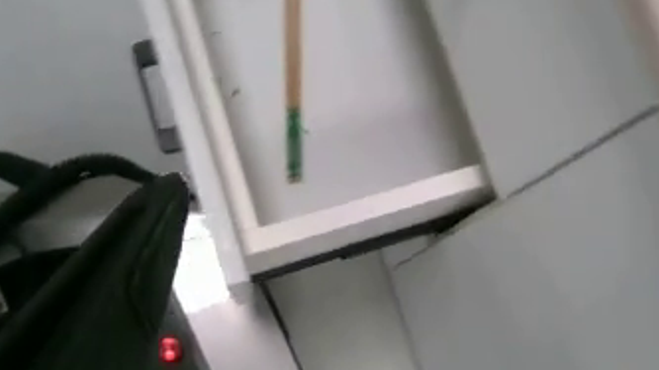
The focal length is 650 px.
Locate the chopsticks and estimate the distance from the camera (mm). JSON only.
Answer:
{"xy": [293, 64], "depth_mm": 663}

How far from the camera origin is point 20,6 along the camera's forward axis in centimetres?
102.8

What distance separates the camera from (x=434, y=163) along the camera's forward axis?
651 mm

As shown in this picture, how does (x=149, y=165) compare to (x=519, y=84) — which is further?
(x=149, y=165)

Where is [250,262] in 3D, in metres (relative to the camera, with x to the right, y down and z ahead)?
(-0.059, 0.060, 0.502)

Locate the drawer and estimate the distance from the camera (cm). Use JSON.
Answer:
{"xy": [357, 222], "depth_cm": 49.0}

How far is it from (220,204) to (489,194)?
0.22 meters

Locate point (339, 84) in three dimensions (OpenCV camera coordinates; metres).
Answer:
(0.012, -0.102, 0.663)

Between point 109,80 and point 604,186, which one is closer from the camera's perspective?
point 604,186

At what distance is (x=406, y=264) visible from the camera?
30.73 inches

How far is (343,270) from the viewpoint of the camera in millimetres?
963

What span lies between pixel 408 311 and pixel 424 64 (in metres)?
0.33

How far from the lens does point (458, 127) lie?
2.167 feet

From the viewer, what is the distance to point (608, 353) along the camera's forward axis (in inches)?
14.59

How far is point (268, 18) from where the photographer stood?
672 mm

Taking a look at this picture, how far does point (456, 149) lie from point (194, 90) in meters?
0.28

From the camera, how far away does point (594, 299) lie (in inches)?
14.70

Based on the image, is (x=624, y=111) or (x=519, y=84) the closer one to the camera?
(x=624, y=111)

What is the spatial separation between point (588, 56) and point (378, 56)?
372mm
